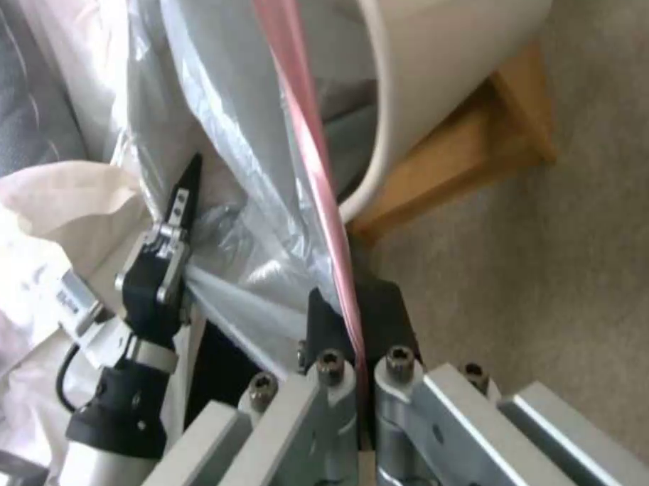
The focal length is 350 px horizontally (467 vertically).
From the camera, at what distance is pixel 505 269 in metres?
0.545

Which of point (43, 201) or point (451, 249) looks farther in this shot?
point (451, 249)

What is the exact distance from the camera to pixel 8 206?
1.089ft

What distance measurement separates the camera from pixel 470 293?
58.1cm

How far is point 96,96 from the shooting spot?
623 mm

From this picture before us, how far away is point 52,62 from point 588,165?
88.1 centimetres

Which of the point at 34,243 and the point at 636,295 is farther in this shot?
the point at 636,295

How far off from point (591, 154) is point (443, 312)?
285 mm

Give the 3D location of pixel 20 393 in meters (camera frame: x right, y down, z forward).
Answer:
(-0.358, 0.134, 0.399)

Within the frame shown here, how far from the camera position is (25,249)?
344 millimetres

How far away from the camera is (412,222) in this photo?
28.36 inches

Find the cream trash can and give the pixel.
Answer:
(438, 69)

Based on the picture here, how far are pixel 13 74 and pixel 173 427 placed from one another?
0.482 m

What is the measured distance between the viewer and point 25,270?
35.6cm

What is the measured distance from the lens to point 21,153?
0.537 m

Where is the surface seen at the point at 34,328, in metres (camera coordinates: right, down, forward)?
(-0.334, 0.074, 0.389)

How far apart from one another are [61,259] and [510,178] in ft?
2.066

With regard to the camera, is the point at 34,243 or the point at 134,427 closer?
the point at 134,427
